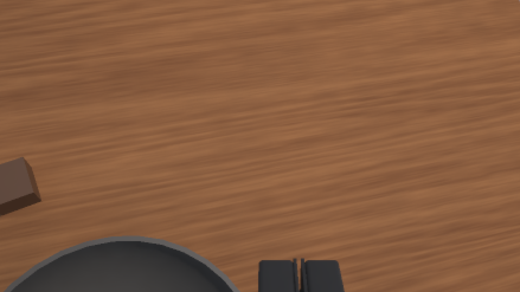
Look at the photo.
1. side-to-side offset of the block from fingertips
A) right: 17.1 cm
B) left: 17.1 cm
B) left: 17.1 cm
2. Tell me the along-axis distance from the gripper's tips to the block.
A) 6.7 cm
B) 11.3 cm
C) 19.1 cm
C) 19.1 cm
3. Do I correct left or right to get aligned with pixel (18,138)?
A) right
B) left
B) left
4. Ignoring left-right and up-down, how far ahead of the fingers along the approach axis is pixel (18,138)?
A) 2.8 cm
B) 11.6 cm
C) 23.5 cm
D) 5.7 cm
C) 23.5 cm
